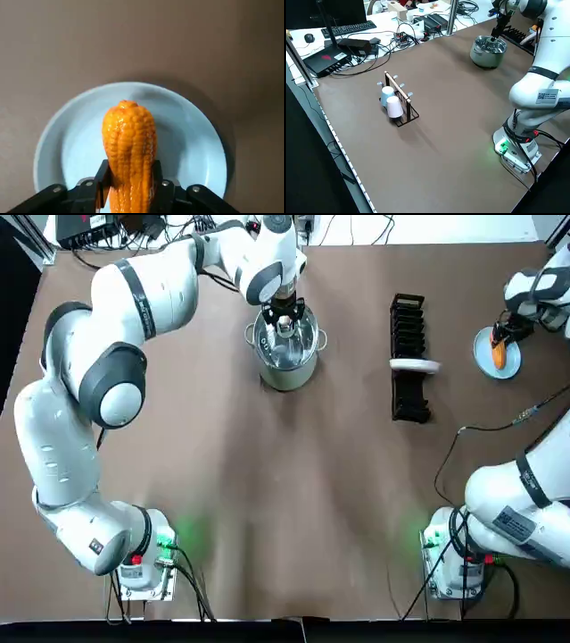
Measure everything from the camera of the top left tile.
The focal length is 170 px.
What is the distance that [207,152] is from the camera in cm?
17.8

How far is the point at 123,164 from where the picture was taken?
0.12m

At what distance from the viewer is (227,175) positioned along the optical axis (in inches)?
7.49

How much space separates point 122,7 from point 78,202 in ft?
0.54

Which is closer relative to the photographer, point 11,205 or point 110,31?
point 110,31

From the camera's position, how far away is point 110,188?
0.13m

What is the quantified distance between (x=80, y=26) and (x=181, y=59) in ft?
0.34

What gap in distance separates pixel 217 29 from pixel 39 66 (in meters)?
0.18

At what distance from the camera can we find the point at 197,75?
0.17 m

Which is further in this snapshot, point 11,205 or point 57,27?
point 11,205

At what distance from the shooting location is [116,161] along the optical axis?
0.12 metres

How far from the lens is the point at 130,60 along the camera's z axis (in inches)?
6.80

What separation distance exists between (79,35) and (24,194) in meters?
0.18

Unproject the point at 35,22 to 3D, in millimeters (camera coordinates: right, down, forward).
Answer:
(-103, -82, 167)

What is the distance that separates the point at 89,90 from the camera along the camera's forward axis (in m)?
0.18

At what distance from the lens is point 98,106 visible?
17.2 centimetres

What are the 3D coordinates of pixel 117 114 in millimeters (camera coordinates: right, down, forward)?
(-18, 6, 124)

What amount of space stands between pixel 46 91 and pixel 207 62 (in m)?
0.17

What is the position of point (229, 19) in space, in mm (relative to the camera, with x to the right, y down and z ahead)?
(85, -84, 168)

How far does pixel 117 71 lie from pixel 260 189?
0.20 m

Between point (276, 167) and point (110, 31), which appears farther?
point (276, 167)
